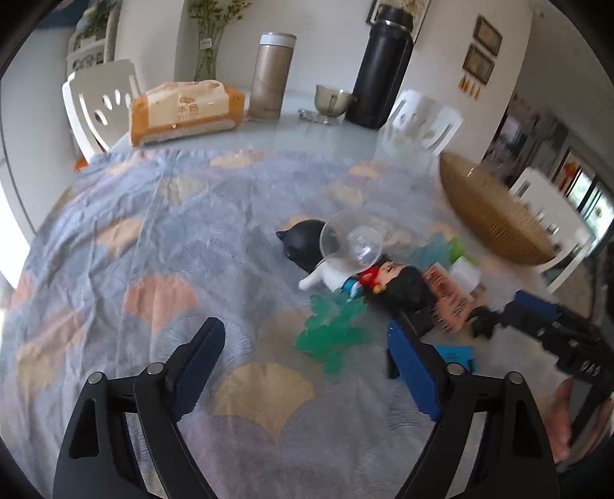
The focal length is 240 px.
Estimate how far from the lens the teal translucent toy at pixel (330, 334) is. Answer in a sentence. Its depth is about 13.4 centimeters.
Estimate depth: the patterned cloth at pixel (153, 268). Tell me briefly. Somewhere near 14.7 centimeters.
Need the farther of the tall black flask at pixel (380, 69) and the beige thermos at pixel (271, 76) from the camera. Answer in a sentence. It's the tall black flask.
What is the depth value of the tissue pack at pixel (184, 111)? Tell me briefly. 28.0 centimeters, roughly.
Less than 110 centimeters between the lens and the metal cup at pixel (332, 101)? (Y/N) Y
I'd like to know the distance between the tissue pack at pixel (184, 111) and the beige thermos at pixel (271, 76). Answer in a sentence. I'd say 18.4 centimeters.
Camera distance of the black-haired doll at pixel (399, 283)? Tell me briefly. Around 14.2 centimeters.
